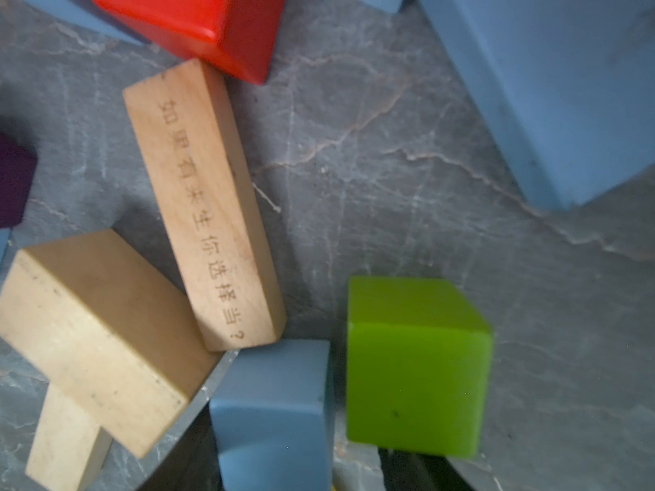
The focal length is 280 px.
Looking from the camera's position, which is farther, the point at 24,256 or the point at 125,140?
the point at 125,140

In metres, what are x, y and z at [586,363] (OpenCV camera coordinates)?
(0.076, 0.033, 0.089)

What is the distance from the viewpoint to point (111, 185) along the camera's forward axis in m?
0.090

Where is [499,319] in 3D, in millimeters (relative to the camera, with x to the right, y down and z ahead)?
(52, 21, 89)

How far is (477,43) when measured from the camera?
63 mm

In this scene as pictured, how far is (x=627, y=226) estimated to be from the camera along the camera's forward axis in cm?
8.0

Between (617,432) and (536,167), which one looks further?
(617,432)

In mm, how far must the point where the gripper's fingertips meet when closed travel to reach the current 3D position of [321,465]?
24

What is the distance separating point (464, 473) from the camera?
4.03 inches

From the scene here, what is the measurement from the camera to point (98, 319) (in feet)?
0.221

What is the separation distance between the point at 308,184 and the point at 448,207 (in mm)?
41

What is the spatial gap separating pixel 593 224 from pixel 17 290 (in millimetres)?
157

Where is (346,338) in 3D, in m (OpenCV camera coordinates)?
(0.006, 0.030, 0.095)

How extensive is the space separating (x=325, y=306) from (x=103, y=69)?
0.101 meters

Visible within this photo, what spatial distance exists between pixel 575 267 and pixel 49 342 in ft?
0.488

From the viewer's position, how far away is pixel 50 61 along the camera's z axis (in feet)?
0.269

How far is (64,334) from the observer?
0.069 metres

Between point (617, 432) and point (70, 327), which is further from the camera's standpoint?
point (617, 432)

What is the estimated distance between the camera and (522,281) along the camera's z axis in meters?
0.086

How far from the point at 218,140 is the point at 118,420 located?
79 millimetres

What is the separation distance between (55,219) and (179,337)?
69 mm

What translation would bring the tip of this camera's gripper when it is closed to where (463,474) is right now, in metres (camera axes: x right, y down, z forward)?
(0.056, 0.026, 0.007)

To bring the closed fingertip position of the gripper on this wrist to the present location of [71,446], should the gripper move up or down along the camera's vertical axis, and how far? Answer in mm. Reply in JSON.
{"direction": "down", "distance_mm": 24}

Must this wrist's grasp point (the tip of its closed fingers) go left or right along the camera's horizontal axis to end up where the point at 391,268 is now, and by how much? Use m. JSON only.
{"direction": "right", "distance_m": 0.028}

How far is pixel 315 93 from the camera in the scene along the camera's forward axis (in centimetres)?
7.8
